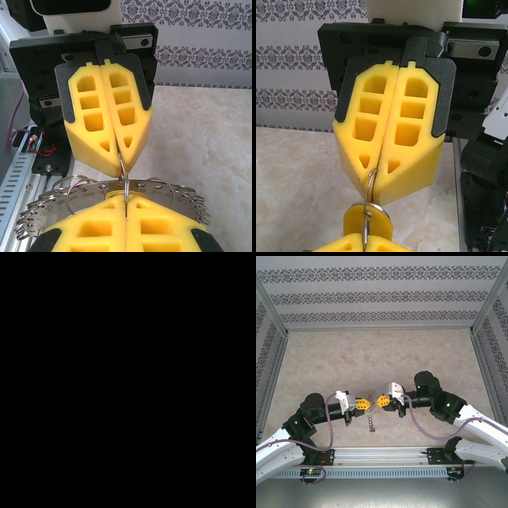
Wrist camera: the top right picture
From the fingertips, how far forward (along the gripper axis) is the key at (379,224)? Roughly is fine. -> ~0.01 m
